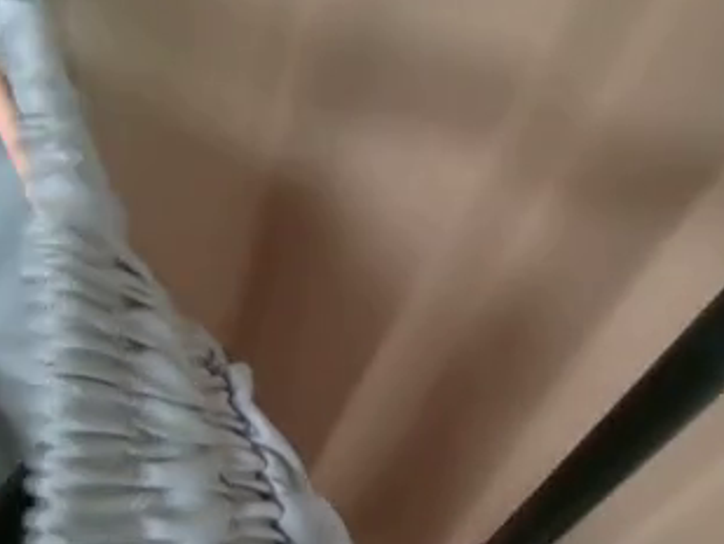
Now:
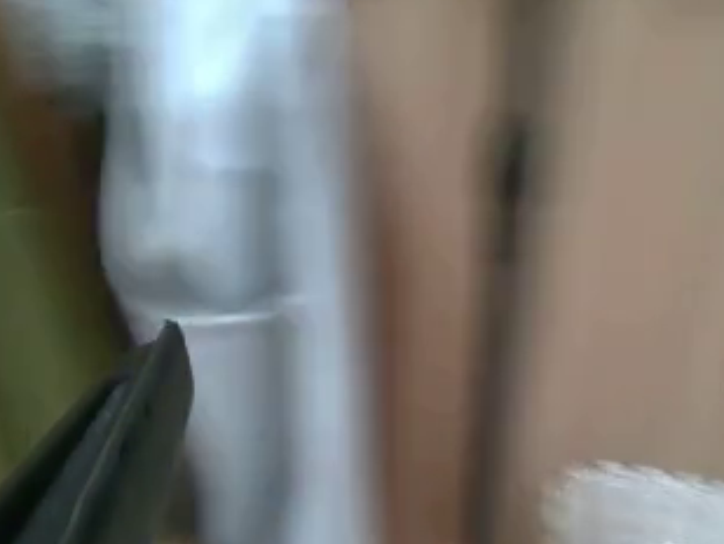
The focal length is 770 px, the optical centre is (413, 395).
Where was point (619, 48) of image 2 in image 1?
[653, 281]
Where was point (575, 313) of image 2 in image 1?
[504, 466]
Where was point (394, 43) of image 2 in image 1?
[394, 203]
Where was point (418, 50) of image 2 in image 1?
[420, 218]
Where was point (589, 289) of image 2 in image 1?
[526, 454]
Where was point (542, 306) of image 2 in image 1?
[472, 454]
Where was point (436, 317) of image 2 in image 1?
[355, 435]
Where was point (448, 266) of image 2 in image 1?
[384, 401]
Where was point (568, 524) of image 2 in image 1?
out of view
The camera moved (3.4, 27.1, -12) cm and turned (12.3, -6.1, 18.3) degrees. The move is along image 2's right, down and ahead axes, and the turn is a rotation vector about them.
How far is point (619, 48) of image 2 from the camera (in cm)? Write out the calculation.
Same point in image 1: (653, 281)
Lens distortion: small
Corrected for the turn = (653, 281) rotated by (-12.3, 6.1, -18.3) degrees = (716, 359)
Parallax in y = 359 - 48 = 311 px
Pixels from centre = 359 - 395 = -36 px
Depth = (focal length * move down - pixels from centre * move ahead) / parallax = (770 * 27.1 - (-36) * (-12)) / 311 = (20867 - 432) / 311 = 20435 / 311 = 65.7 cm
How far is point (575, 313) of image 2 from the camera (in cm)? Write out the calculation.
Same point in image 1: (504, 466)
Lens distortion: small
Corrected for the turn = (504, 466) rotated by (-12.3, 6.1, -18.3) degrees = (639, 591)
Parallax in y = 591 - 313 = 278 px
Pixels from centre = 591 - 395 = 196 px
Depth = (focal length * move down - pixels from centre * move ahead) / parallax = (770 * 27.1 - 196 * (-12)) / 278 = (20867 - (-2352)) / 278 = 23219 / 278 = 83.5 cm
